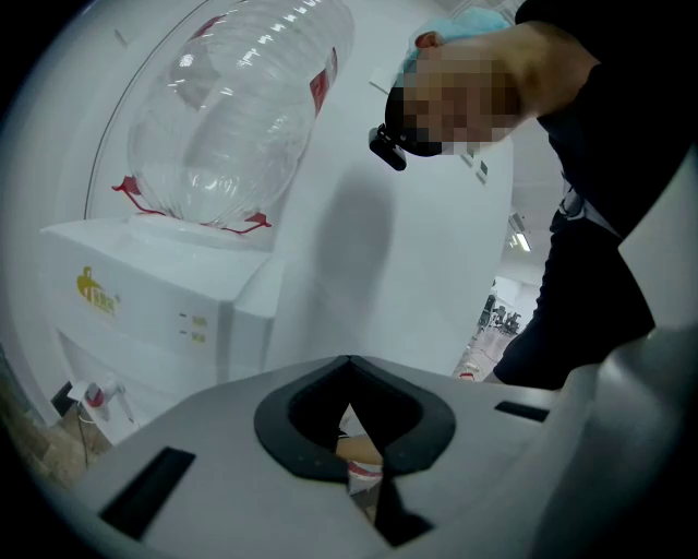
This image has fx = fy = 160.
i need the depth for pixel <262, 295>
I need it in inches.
5 in
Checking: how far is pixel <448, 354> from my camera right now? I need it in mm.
731 mm
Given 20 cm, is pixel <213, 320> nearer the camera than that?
Yes
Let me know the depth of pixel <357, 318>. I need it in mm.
479 mm
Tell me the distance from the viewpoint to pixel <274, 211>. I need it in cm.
34 cm
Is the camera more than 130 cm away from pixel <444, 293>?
No
